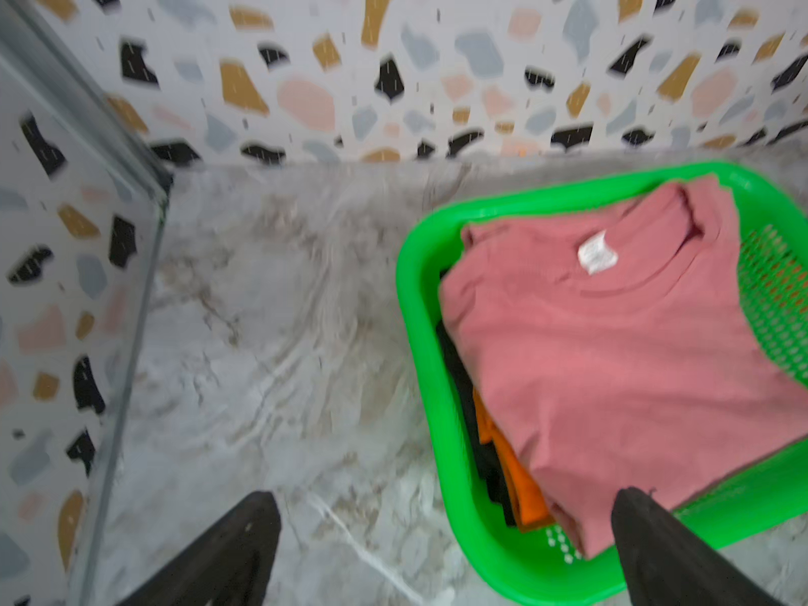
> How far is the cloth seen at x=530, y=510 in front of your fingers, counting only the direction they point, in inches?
3.5 in ahead.
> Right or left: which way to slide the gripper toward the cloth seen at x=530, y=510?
Going by the photo, right.
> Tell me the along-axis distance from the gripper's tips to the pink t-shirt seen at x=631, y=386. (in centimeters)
It's 15.1 cm.
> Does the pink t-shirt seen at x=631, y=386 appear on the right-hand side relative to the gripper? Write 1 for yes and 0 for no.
1
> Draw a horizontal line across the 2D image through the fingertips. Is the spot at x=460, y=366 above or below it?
The spot at x=460, y=366 appears above the fingertips in the 2D image.
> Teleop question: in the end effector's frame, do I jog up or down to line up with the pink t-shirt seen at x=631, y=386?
The gripper should go down.
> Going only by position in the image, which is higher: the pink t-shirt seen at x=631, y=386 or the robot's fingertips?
The pink t-shirt seen at x=631, y=386 is higher in the image.
